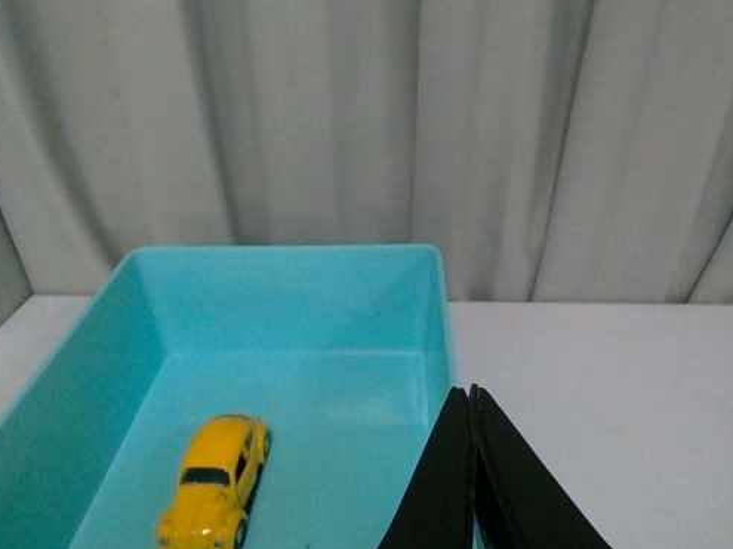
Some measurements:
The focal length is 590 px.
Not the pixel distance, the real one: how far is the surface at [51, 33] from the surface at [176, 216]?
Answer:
That's roughly 16.9 cm.
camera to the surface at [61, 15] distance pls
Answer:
Estimated at 45.6 cm.
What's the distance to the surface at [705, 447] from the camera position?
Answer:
It's roughly 42.6 cm from the lens.
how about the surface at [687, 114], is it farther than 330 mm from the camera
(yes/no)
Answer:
yes
